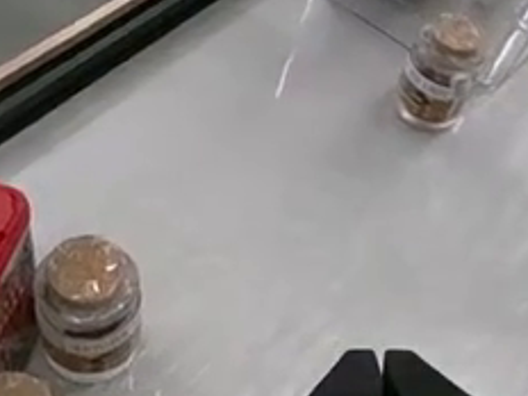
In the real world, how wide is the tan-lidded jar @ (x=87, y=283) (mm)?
The tan-lidded jar @ (x=87, y=283) is approximately 38 millimetres in width.

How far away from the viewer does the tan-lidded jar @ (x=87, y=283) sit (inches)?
The camera sees the tan-lidded jar @ (x=87, y=283) at a depth of 10.8 inches.

